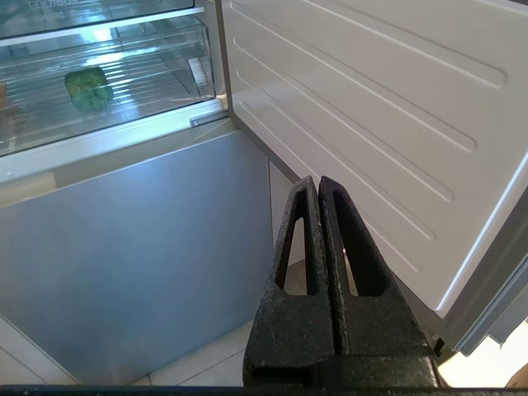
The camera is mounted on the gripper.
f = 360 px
Input: What distance is the green bell pepper from the camera at?
[1] 1598 millimetres [2] 2551 millimetres [3] 627 millimetres [4] 1001 millimetres
Output: [3]
Input: Determine whether the green bell pepper is wider than 50 millimetres.
[1] No [2] Yes
Output: [2]
